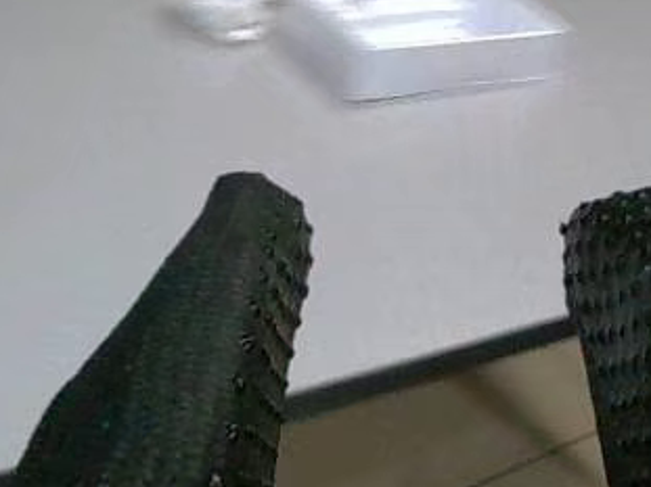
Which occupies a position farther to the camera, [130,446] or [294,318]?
[294,318]

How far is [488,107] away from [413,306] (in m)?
0.176

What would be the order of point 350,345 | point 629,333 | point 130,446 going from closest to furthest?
point 130,446 < point 629,333 < point 350,345

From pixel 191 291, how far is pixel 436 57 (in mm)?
388

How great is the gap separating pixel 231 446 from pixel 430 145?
1.205ft

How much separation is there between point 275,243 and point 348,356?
0.218m

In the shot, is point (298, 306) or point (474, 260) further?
point (474, 260)

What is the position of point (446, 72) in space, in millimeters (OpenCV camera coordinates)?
(66, -93, 453)

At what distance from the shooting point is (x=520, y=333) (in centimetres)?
32.4

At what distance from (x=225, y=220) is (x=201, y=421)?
1.01 inches

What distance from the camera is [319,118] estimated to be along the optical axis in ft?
1.404

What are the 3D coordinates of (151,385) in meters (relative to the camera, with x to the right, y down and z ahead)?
(-0.013, 0.010, 0.066)

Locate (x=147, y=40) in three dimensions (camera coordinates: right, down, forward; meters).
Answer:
(-0.097, -0.111, 0.464)

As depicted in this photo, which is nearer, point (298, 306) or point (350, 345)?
point (298, 306)

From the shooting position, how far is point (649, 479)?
7.7cm

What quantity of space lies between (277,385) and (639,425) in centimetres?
3.4

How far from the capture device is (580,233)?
98 mm

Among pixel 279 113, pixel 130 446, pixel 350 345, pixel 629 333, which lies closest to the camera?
pixel 130 446

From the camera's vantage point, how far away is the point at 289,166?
39.0cm

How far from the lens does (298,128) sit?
1.363 ft

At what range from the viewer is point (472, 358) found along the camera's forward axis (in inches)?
12.50

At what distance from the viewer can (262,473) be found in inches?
2.99

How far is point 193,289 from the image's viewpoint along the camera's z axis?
74 millimetres
